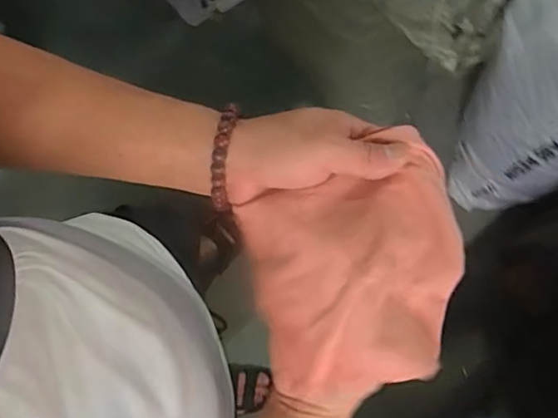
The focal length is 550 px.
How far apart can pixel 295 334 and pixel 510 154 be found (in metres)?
0.89

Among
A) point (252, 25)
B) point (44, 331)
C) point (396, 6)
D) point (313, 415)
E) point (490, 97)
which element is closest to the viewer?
point (44, 331)

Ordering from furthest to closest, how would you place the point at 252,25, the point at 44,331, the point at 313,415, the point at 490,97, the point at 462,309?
the point at 252,25, the point at 462,309, the point at 490,97, the point at 313,415, the point at 44,331

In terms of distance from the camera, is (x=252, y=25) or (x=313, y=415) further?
(x=252, y=25)

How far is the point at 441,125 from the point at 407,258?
3.744 ft

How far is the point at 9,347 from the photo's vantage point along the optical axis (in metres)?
0.26

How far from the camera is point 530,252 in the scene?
3.666ft

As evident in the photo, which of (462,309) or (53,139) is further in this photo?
(462,309)

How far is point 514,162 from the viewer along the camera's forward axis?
1088 mm

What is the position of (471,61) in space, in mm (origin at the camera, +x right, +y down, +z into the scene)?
(367, -281, 1028)

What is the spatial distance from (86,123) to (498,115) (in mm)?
940

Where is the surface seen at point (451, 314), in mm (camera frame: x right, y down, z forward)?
(394, 239, 1266)

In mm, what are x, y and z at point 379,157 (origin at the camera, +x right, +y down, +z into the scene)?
(60, -31, 328)

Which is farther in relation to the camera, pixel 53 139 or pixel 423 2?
pixel 423 2

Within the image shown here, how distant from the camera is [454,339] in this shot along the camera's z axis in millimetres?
1264

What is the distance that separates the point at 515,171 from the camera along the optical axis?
1.10 meters

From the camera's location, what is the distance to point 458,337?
4.133 ft

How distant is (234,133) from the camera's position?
0.33 meters

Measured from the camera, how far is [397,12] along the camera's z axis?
0.98 metres

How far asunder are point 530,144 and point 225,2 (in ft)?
2.88

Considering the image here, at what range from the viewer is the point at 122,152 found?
34.7 centimetres

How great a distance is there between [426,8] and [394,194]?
78.2cm

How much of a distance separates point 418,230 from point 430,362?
7.6 cm
